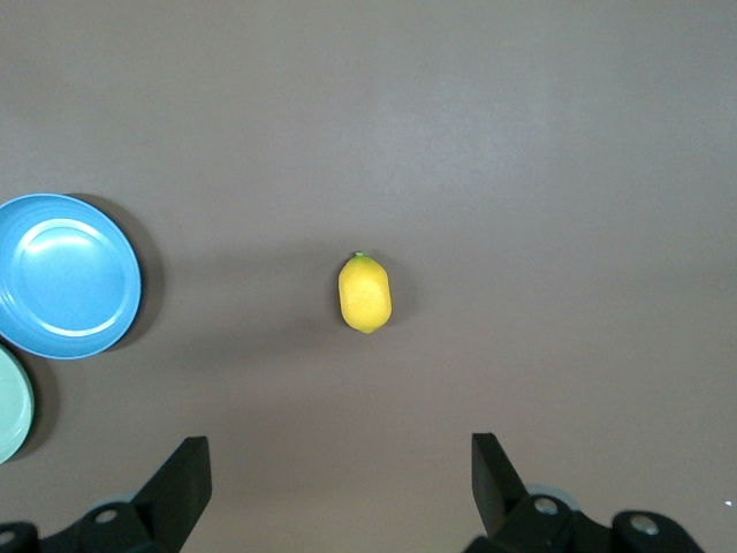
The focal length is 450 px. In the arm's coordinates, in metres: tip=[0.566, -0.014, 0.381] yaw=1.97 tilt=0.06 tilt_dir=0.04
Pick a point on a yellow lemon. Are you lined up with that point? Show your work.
Yellow lemon: at (365, 294)
Spot straight below the gripper: (364, 282)
Gap right in the picture ≈ 0.000 m
Gap up in the picture ≈ -0.012 m
Picture right, in the arm's axes = (cos(yaw), sin(yaw)) = (cos(1.97), sin(1.97)) = (-0.389, 0.921)
Picture up, in the arm's axes = (-sin(yaw), cos(yaw)) = (-0.921, -0.389)
Move = gap right × picture right + gap up × picture up = 0.000 × (-0.389, 0.921) + (-0.012) × (-0.921, -0.389) = (0.011, 0.005) m
New position = tip + move = (0.566, -0.014) + (0.011, 0.005) = (0.577, -0.009) m
Distance to move = √(0.011² + 0.005²) = 0.012 m
Lined up (within 0.02 m)? 0.012 < 0.02, so yes
